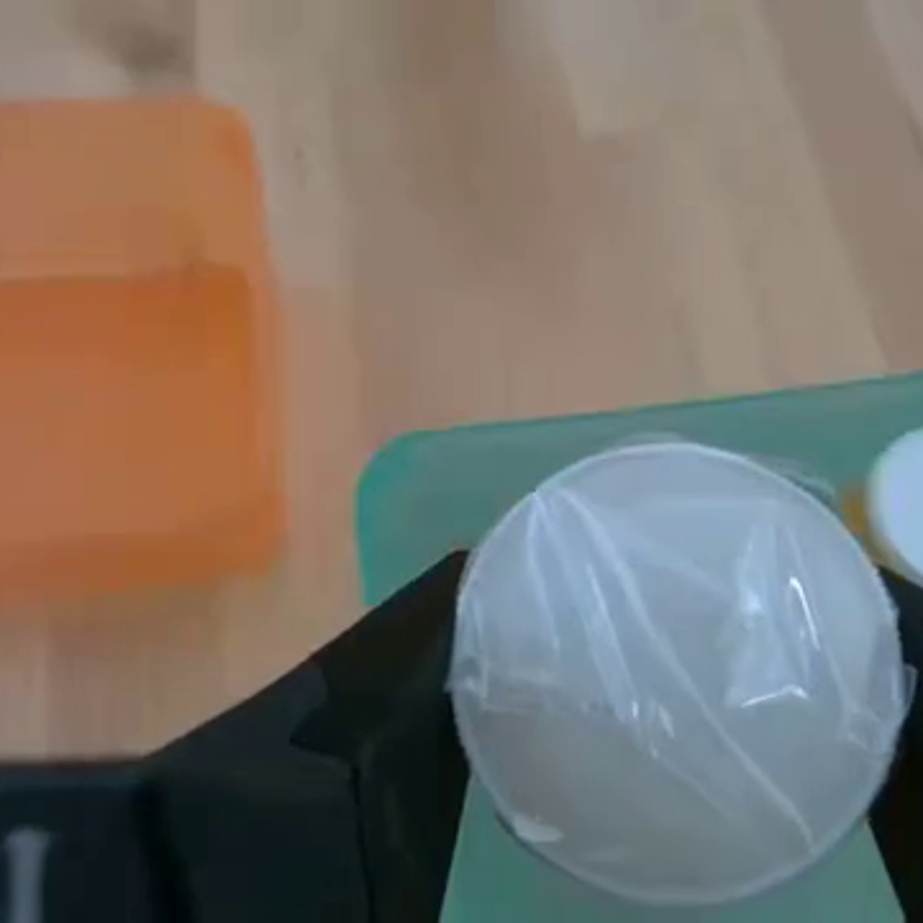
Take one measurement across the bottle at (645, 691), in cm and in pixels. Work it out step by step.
Physical size ~ 4.4 cm
Edge pixels: (482, 782), (870, 566)
Size in the image = sqrt((870 - 482)**2 + (782 - 566)**2) = 444 px
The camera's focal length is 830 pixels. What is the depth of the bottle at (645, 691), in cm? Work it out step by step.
Depth = focal length * physical size / size in the image = 830 * 4.4 / 444 = 8.2 cm
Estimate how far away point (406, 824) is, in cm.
7.3
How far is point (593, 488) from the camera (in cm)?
8.7
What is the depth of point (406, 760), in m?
0.072
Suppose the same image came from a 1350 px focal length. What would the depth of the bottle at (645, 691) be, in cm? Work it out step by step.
Depth = focal length * physical size / size in the image = 1350 * 4.4 / 444 = 13.4 cm
